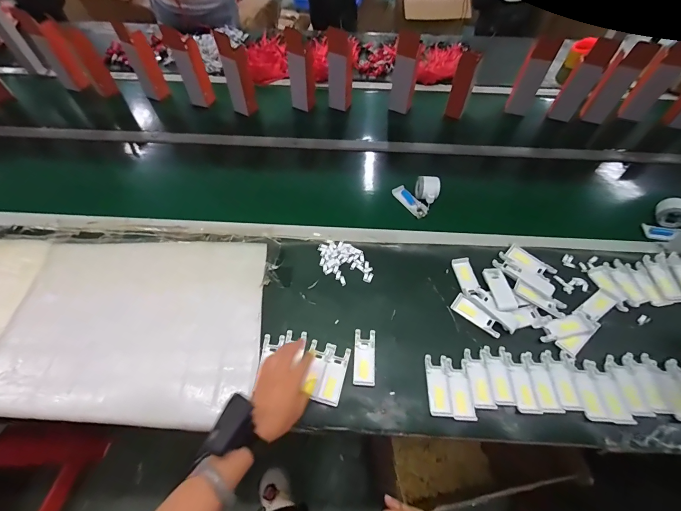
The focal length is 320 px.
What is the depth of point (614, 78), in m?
0.959
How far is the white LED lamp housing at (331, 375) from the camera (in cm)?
60.0
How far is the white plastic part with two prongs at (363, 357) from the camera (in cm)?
62.1
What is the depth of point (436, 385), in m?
0.592
